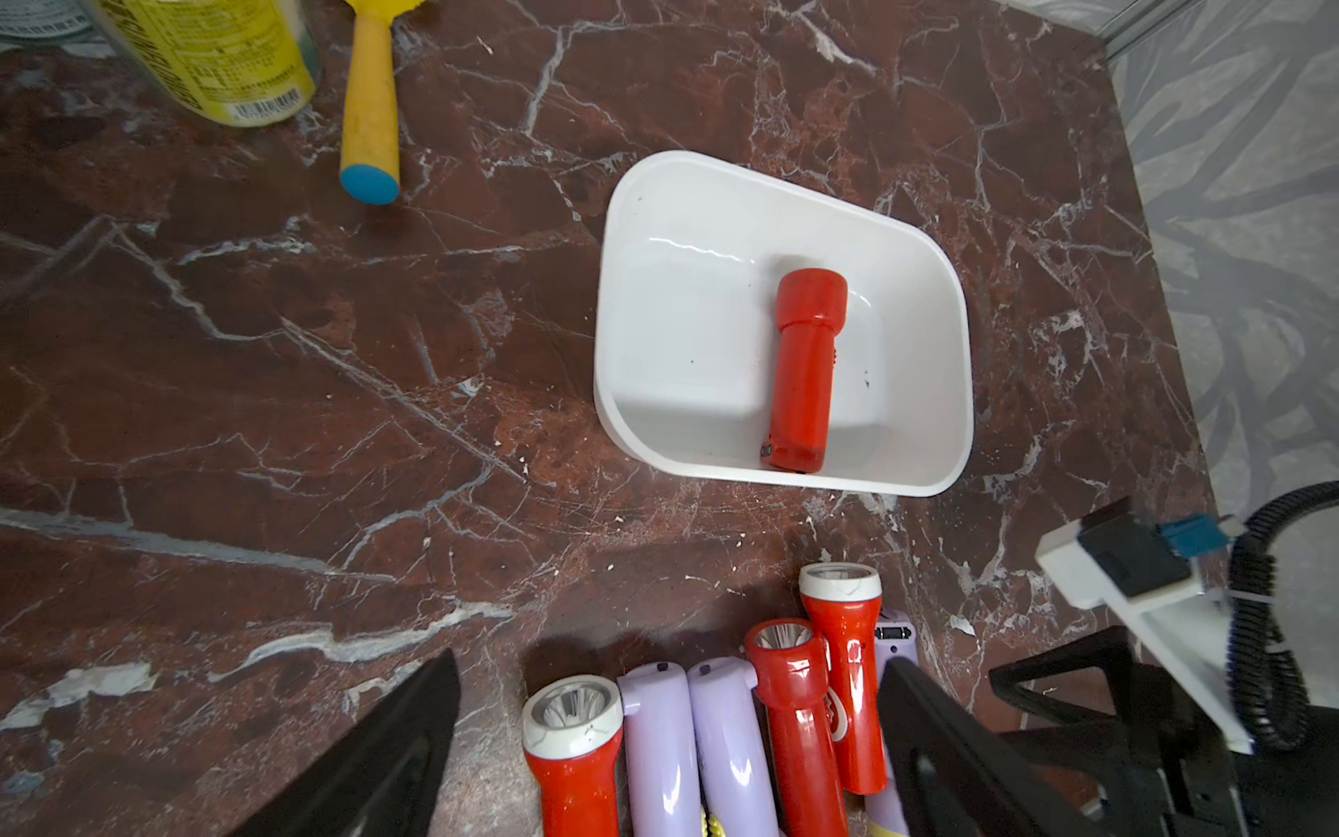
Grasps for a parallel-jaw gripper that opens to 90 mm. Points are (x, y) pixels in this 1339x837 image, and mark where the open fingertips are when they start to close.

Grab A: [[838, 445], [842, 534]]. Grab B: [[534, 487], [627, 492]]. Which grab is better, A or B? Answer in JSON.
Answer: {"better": "A", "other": "finger_hits_object"}

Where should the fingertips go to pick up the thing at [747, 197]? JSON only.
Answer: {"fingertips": [[812, 527], [815, 445]]}

